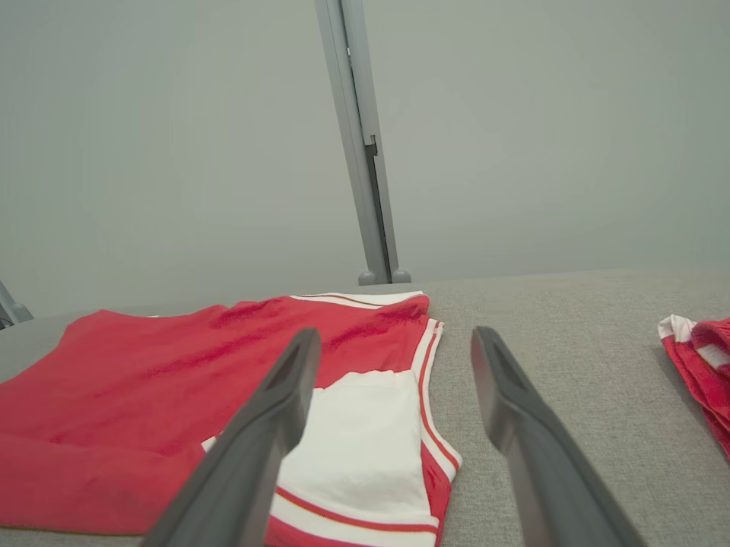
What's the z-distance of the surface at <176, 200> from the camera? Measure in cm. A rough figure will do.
82 cm

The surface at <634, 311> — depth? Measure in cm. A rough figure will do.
32 cm

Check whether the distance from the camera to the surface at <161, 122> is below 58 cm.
no

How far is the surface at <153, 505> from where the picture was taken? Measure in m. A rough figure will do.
0.20 m

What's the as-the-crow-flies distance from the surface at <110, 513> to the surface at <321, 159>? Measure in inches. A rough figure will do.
25 in

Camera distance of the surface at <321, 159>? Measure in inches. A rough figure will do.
29 in

